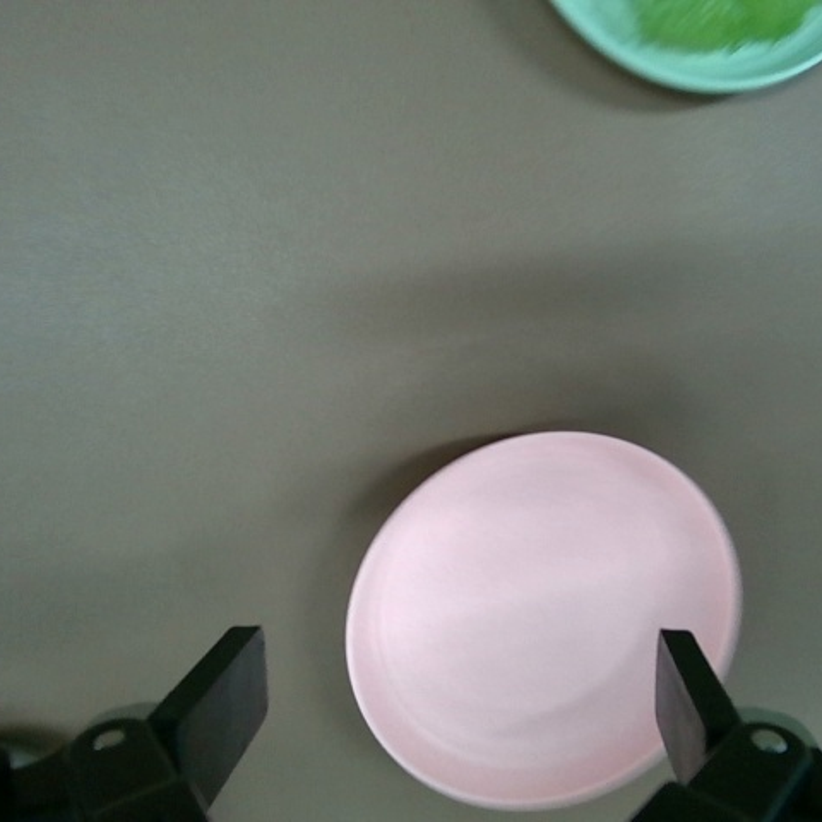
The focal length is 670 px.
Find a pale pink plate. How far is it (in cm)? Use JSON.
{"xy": [518, 589], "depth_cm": 34.2}
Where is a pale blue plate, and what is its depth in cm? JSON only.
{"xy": [665, 69], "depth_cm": 30.2}
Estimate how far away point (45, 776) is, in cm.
10.4
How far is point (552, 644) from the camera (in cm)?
35.1
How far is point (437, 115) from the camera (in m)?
0.297
